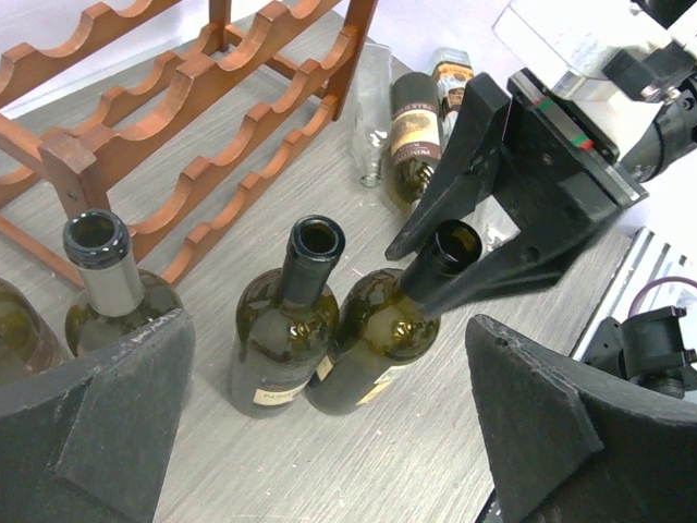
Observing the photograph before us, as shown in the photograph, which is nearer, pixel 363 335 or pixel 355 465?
pixel 363 335

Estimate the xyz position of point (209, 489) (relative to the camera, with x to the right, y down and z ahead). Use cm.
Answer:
(-12.9, 21.1, 42.8)

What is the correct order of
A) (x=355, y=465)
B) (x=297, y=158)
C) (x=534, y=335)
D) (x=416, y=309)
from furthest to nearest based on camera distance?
(x=297, y=158) > (x=534, y=335) > (x=355, y=465) > (x=416, y=309)

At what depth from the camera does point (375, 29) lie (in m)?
0.85

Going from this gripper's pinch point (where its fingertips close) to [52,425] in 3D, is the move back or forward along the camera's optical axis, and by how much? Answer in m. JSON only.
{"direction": "back", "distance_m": 0.076}

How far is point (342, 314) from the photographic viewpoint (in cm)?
36.1

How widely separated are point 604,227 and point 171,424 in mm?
182

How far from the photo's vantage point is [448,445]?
508 millimetres

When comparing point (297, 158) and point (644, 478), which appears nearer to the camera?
point (644, 478)

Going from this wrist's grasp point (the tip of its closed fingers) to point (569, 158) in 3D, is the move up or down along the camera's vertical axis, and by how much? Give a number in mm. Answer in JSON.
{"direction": "up", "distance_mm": 63}

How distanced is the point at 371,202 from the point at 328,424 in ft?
0.98

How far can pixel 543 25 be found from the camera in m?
0.16

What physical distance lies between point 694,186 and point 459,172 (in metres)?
0.62

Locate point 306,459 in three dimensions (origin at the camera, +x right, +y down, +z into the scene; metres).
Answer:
(-0.042, 0.196, 0.463)

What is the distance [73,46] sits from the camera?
0.47 meters

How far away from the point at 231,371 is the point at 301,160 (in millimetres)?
336

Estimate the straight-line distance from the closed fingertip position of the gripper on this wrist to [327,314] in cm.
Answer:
17.2

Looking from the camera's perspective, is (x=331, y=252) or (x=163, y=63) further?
(x=163, y=63)

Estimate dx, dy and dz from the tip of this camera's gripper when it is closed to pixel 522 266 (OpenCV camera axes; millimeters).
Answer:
(91, -16, 81)

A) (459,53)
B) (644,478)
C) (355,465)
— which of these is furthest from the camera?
(459,53)

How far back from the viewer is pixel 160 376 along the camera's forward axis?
11.8 cm

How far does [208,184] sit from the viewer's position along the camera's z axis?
1.437 feet

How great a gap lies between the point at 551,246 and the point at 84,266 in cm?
21.5

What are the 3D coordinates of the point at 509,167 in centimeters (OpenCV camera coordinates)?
(8.6, -5.0, 25.4)

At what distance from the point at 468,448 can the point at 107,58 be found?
677mm

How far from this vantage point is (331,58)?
0.57 m

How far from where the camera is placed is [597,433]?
7.3 cm
